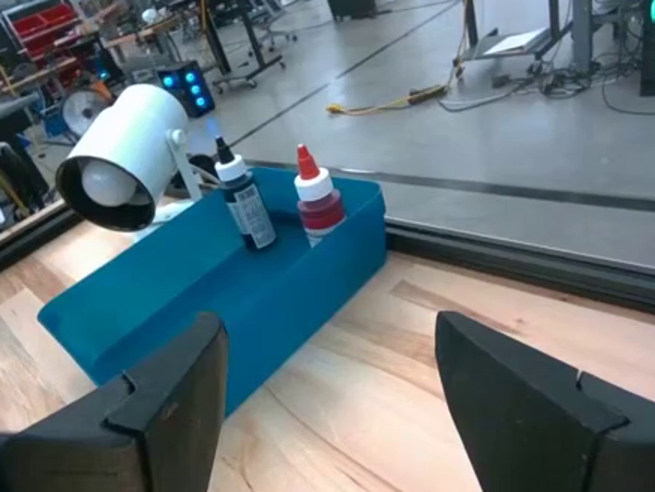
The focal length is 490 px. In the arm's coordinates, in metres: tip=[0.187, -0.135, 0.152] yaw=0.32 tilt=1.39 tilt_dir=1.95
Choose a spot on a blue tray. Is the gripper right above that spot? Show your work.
Blue tray: pixel (276, 288)
Spot straight below the gripper: below the image
Offset right in the image ≈ -0.052 m
Offset up in the image ≈ 0.181 m
Image right, in the arm's axes = (cos(yaw), sin(yaw)) = (cos(0.32), sin(0.32)) = (0.949, 0.315)
Image up, in the arm's axes = (-sin(yaw), cos(yaw)) = (-0.315, 0.949)
Move = offset right × image right + offset up × image up = -0.052 × (0.949, 0.315) + 0.181 × (-0.315, 0.949) = (-0.106, 0.155) m
New position = tip + move = (0.187, -0.135) + (-0.106, 0.155) = (0.081, 0.020) m
Length of the move = √((-0.106)² + 0.155²) = 0.188 m
Lined up (within 0.02 m)? 0.188 ≥ 0.02, so no
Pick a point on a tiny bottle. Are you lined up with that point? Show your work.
Tiny bottle: pixel (243, 197)
Spot straight below the gripper: below the image
Offset right in the image ≈ -0.089 m
Offset up in the image ≈ 0.342 m
Image right, in the arm's axes = (cos(yaw), sin(yaw)) = (cos(0.32), sin(0.32)) = (0.949, 0.315)
Image up, in the arm's axes = (-sin(yaw), cos(yaw)) = (-0.315, 0.949)
Move = offset right × image right + offset up × image up = -0.089 × (0.949, 0.315) + 0.342 × (-0.315, 0.949) = (-0.192, 0.297) m
New position = tip + move = (0.187, -0.135) + (-0.192, 0.297) = (-0.005, 0.162) m
Length of the move = √((-0.192)² + 0.297²) = 0.354 m
Lined up (within 0.02 m)? 0.354 ≥ 0.02, so no
